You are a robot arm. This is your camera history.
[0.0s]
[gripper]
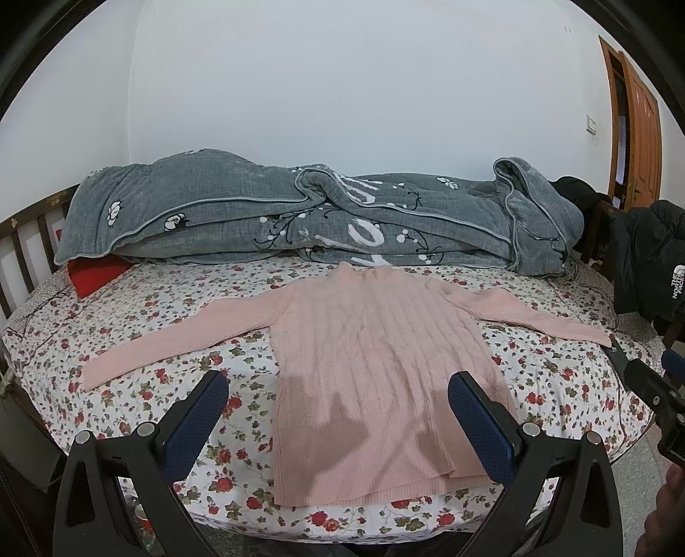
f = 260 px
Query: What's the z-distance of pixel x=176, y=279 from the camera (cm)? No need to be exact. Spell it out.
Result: Sixty-one centimetres.
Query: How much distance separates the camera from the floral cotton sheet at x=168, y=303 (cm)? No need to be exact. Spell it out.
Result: Fifty-one centimetres.
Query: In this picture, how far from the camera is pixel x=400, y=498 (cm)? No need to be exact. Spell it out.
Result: Twenty-three centimetres.
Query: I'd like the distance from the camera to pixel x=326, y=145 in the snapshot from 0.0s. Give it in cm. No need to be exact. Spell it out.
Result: Eighty-four centimetres.
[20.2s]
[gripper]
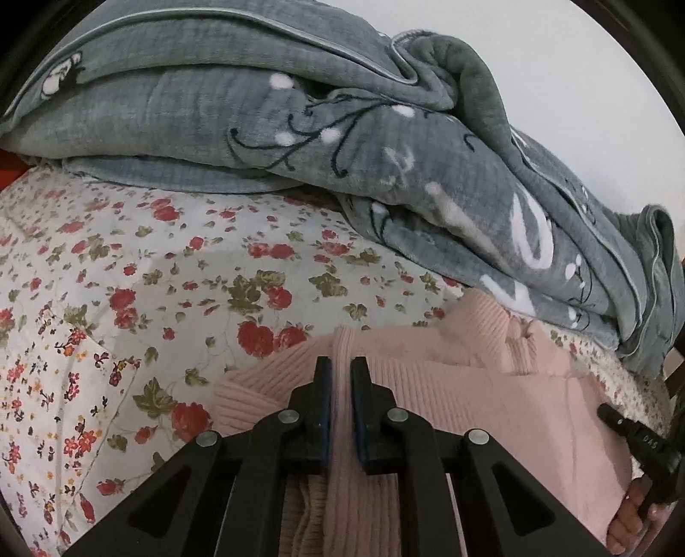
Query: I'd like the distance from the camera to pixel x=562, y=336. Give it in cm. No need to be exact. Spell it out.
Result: Twenty-five centimetres.
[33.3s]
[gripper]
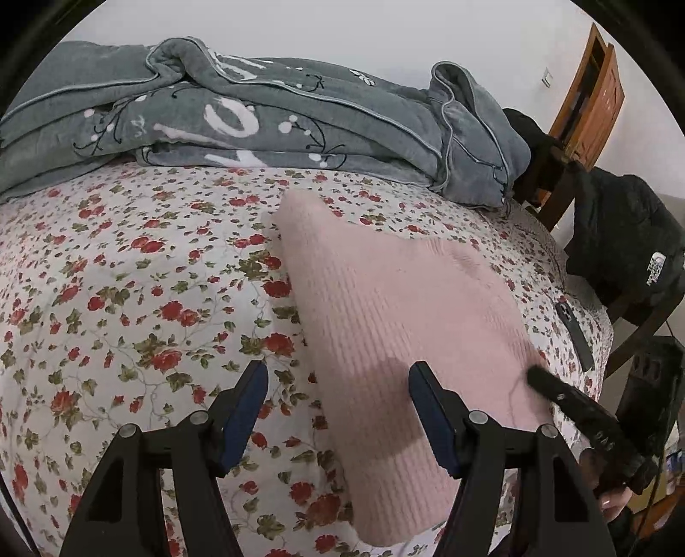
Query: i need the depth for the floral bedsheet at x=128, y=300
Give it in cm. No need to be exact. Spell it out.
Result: Seventeen centimetres.
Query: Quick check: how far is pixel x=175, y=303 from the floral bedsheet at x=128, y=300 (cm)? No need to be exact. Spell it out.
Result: Five centimetres.
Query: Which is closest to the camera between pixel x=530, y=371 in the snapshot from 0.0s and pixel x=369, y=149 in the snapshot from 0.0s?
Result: Pixel x=530, y=371 in the snapshot from 0.0s.
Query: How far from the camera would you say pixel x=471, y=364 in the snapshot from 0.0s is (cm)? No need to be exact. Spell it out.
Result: Thirty-five centimetres.
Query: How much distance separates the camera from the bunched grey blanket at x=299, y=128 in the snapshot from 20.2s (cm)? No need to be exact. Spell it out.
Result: Seventeen centimetres.
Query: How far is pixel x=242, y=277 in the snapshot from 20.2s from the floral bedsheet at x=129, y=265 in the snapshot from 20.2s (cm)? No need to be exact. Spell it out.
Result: Nine centimetres.
